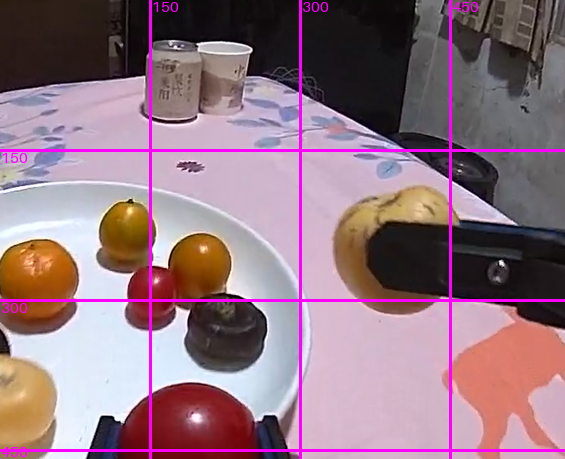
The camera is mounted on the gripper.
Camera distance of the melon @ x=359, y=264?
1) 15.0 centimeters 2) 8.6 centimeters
1)
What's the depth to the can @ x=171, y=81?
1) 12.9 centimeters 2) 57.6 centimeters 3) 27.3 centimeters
2)
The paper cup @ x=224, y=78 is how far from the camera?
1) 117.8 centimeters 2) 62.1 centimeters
2)
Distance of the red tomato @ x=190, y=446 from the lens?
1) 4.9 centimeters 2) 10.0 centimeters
2)
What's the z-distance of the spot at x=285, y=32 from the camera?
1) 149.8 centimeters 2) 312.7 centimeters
1)
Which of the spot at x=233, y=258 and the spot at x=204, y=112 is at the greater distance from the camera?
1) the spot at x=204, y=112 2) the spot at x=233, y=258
1)
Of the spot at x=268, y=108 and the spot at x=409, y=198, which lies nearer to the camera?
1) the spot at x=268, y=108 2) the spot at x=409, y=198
2)
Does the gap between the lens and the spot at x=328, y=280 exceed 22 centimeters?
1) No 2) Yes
2)
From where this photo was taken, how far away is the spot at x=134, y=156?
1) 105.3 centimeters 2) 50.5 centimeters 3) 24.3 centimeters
2)
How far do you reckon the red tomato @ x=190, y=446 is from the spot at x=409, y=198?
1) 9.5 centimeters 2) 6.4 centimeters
1)
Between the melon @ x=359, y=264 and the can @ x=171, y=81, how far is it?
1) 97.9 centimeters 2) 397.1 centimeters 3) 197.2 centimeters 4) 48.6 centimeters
4)
